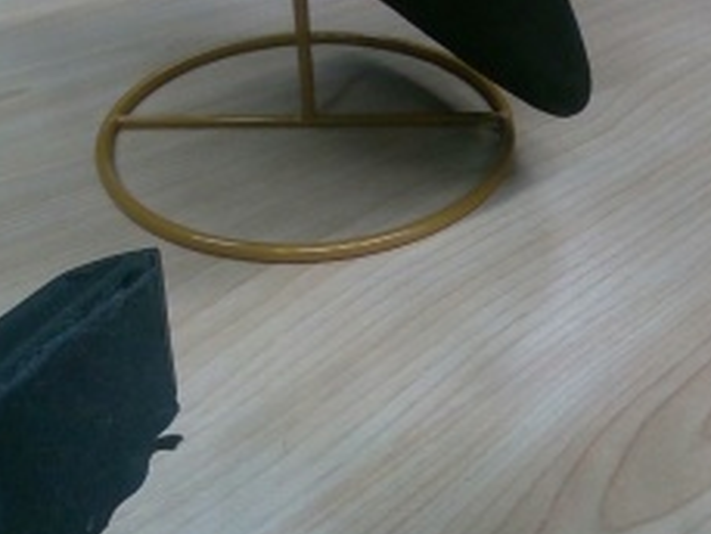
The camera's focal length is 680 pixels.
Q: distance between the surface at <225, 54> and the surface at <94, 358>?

Roughly 0.266 meters.

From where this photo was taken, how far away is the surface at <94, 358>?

Roughly 0.076 meters.

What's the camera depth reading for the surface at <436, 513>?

Roughly 0.151 meters.

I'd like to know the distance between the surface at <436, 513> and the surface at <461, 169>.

Roughly 0.134 meters.

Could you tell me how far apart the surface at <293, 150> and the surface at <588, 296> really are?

Roughly 0.124 meters.

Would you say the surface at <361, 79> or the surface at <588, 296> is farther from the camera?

The surface at <361, 79>.

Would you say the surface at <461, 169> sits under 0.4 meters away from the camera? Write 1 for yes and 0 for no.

1

